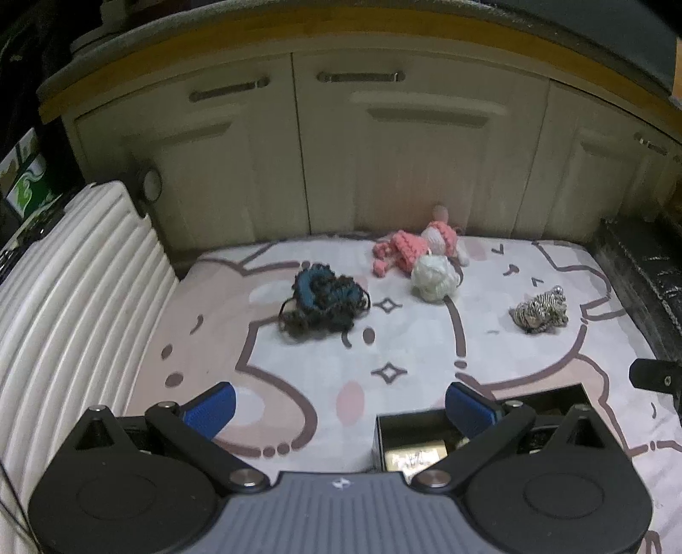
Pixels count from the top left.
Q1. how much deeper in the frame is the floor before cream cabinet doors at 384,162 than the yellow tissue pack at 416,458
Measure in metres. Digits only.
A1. 0.171

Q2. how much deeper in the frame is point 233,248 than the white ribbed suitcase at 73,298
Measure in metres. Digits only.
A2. 0.249

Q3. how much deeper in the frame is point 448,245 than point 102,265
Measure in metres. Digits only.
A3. 0.141

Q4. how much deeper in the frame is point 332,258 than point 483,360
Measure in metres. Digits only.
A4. 0.125

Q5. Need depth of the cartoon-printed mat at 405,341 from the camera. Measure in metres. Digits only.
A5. 0.353

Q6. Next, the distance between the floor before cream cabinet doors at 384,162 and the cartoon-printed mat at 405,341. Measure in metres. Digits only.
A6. 0.245

